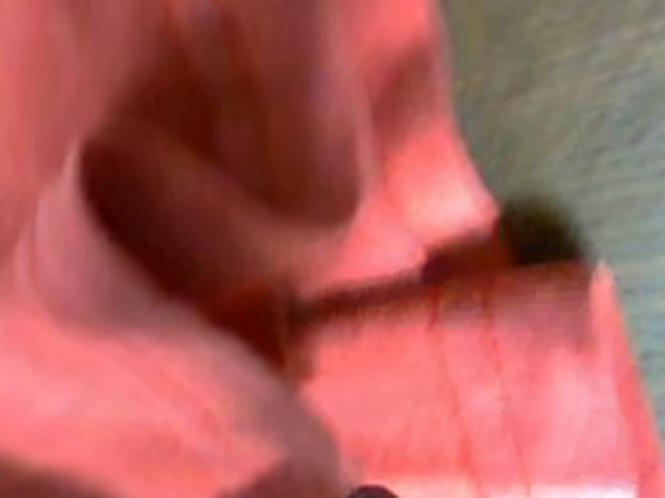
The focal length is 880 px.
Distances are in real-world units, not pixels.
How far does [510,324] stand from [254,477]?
43 mm

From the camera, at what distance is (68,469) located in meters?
0.14

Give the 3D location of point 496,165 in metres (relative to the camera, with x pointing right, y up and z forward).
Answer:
(0.019, 0.010, 0.110)

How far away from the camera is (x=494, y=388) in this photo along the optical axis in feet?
0.38

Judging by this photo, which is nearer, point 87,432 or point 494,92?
point 494,92

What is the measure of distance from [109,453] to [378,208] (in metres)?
0.06

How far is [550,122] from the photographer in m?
0.11

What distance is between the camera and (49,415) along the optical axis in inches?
5.18

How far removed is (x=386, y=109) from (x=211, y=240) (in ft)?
0.09

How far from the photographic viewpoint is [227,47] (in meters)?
0.10

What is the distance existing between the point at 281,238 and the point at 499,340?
0.03 m

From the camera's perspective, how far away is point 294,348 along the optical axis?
0.383 ft

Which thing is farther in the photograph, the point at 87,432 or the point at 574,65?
the point at 87,432

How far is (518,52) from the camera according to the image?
104mm

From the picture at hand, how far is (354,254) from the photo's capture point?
0.11m

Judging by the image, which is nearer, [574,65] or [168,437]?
[574,65]

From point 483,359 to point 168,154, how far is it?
1.83 inches

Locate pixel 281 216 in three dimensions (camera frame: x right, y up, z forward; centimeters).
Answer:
(-0.7, 0.4, 11.0)

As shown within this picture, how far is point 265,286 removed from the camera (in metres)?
0.12

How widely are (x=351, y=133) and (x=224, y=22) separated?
0.066 ft

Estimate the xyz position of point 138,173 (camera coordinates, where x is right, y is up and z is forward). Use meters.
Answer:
(-0.025, 0.010, 0.111)
